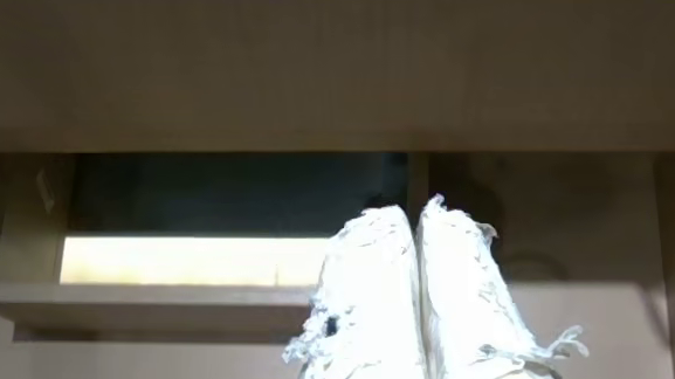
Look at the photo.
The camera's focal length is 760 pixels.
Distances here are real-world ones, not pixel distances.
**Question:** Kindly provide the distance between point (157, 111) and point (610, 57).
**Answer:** Around 0.330 meters.

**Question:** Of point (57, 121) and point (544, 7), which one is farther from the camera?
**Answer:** Point (57, 121).

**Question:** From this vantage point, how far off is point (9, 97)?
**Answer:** Around 0.577 meters.

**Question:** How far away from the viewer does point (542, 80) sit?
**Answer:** Around 0.537 meters.

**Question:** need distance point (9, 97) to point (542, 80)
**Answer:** Around 0.391 meters.

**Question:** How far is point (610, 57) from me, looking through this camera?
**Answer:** Around 0.511 meters.

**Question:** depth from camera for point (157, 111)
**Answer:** Around 0.589 meters.

